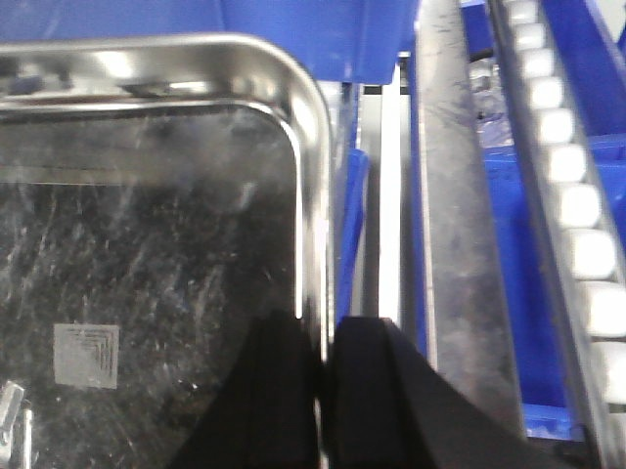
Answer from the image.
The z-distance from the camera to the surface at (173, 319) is 14 centimetres.
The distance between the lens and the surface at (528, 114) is 34 centimetres.
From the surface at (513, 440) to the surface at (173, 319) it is 10 centimetres.
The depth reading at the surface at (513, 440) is 7 centimetres.
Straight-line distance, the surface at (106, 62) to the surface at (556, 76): 32 centimetres.
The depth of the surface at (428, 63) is 35 centimetres.
